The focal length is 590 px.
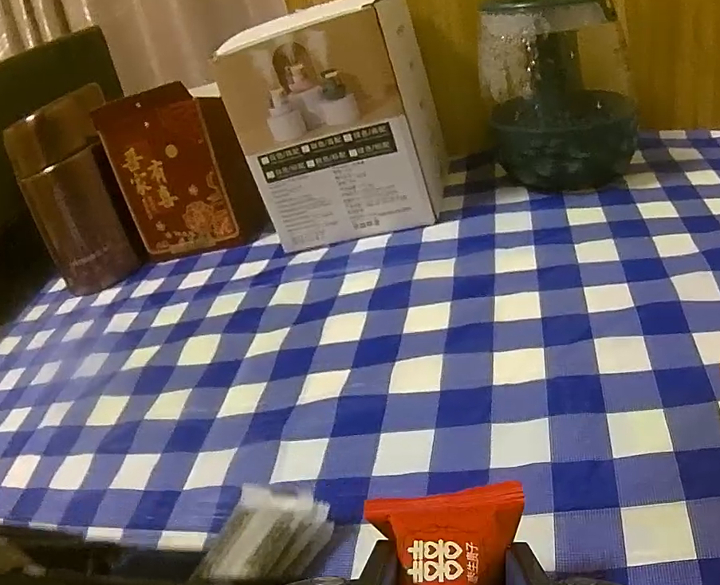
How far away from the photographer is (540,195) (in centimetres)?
46.3

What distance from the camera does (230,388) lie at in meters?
0.36

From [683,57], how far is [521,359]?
0.39 metres

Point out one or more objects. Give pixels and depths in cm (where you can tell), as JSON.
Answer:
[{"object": "red box", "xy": [170, 180], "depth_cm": 51.8}, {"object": "brown tin", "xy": [61, 198], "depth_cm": 52.2}, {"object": "green glass jar", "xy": [560, 94]}, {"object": "sesame packet", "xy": [269, 536], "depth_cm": 22.2}, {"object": "white carton", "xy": [340, 126], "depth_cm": 43.6}, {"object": "red candy packet", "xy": [448, 564], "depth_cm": 12.2}]

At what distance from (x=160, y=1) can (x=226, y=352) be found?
50.23 inches

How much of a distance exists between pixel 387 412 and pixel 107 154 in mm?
384

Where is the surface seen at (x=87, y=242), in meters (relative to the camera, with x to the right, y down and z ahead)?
(-0.267, -0.058, 0.544)

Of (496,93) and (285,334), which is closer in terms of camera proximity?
(285,334)

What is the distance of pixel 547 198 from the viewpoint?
1.492ft

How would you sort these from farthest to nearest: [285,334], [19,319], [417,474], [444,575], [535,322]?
[19,319] → [285,334] → [535,322] → [417,474] → [444,575]

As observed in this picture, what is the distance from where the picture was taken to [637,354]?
0.916ft

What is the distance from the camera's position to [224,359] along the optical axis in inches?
15.39

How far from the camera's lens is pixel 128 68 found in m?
1.43

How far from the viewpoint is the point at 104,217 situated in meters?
0.54

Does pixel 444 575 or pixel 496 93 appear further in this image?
pixel 496 93

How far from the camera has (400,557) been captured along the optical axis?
0.405 feet

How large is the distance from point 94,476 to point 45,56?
723 mm

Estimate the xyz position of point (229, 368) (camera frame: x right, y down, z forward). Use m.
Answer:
(-0.085, 0.047, 0.379)
